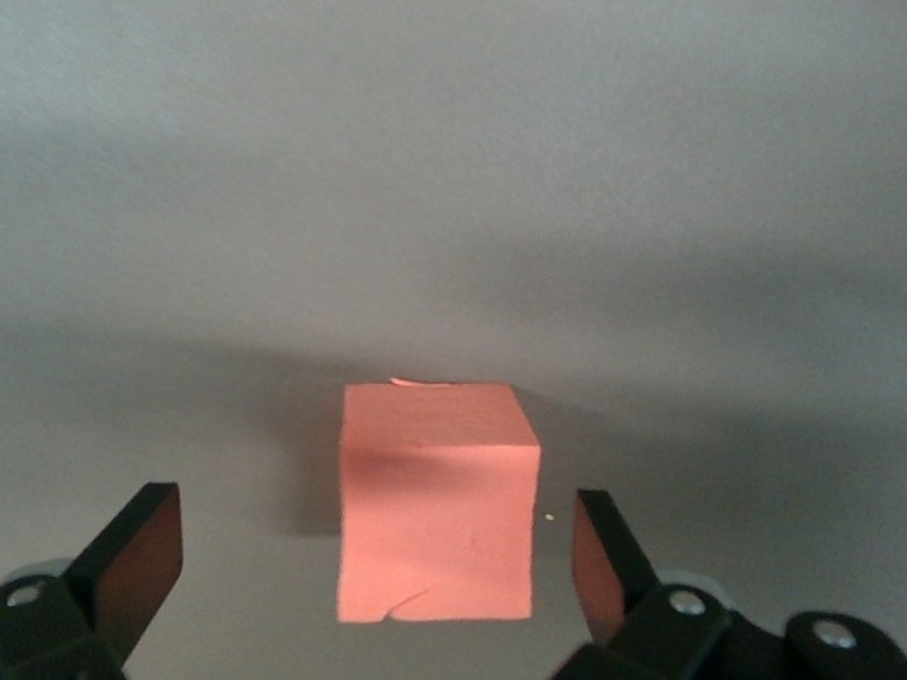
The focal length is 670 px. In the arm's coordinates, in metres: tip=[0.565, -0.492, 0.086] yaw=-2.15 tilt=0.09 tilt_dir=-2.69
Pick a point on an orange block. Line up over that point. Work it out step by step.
Orange block: pixel (439, 457)
Spot straight below the gripper: (376, 473)
Offset right in the picture ≈ 0.019 m
Offset up in the picture ≈ 0.004 m
Picture right, in the arm's axes = (cos(yaw), sin(yaw)) = (cos(-2.15), sin(-2.15)) = (-0.547, -0.837)
Picture up, in the arm's axes = (-sin(yaw), cos(yaw)) = (0.837, -0.547)
Move = offset right · picture right + offset up · picture up = 0.019 · (-0.547, -0.837) + 0.004 · (0.837, -0.547) = (-0.007, -0.018) m
New position = tip + move = (0.565, -0.492) + (-0.007, -0.018) = (0.558, -0.510) m
Length of the move = √((-0.007)² + (-0.018)²) = 0.019 m
Lined up before the move (within 0.02 m)? 0.019 < 0.02, so yes
